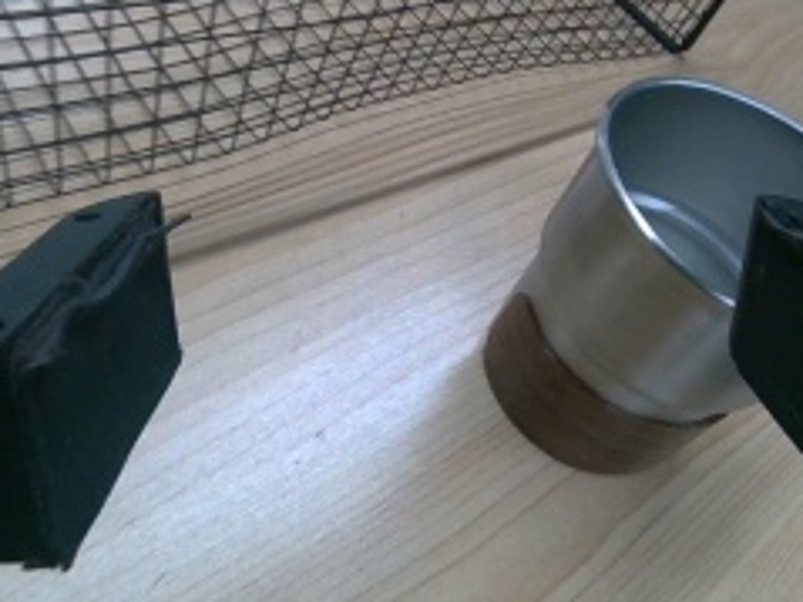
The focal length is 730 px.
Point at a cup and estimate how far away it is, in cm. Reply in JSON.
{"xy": [609, 371], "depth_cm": 17.1}
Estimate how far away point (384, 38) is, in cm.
30.2
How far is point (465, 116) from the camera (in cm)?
28.9
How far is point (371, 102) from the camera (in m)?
0.276
